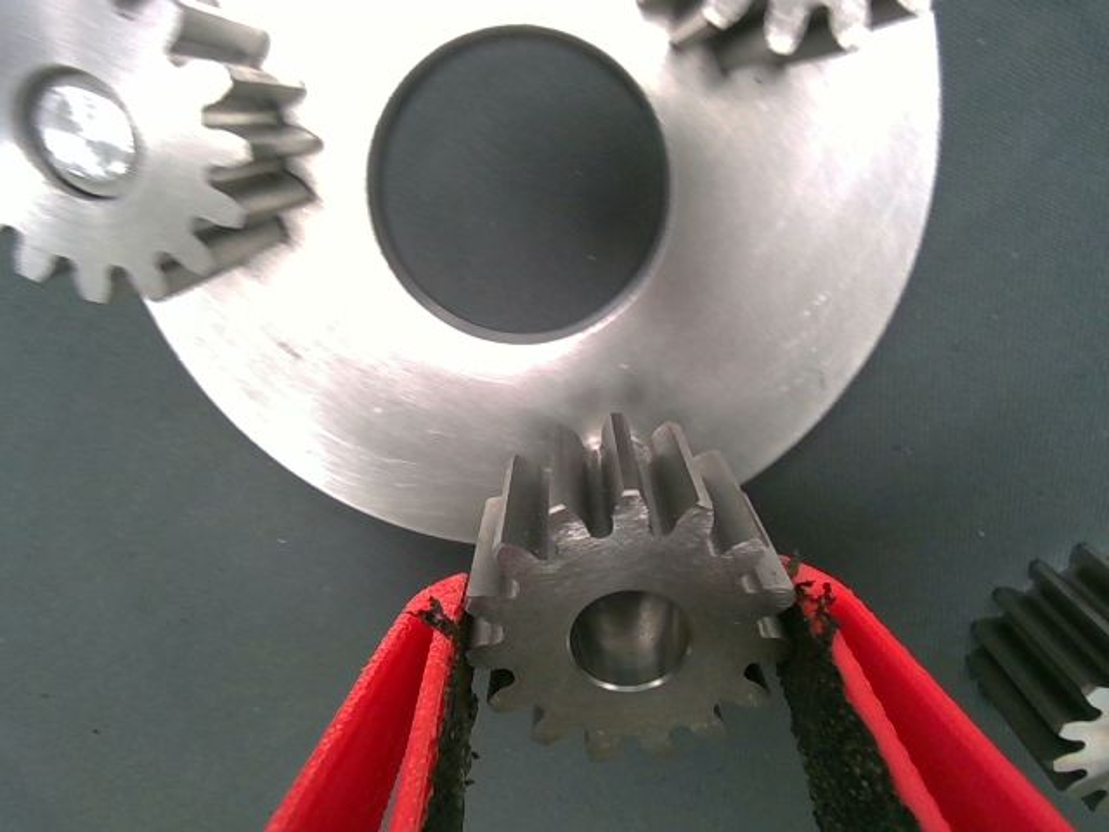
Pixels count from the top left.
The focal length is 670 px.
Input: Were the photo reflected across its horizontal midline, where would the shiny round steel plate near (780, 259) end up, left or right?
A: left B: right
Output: B
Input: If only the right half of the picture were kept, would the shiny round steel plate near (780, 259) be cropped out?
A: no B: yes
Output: A
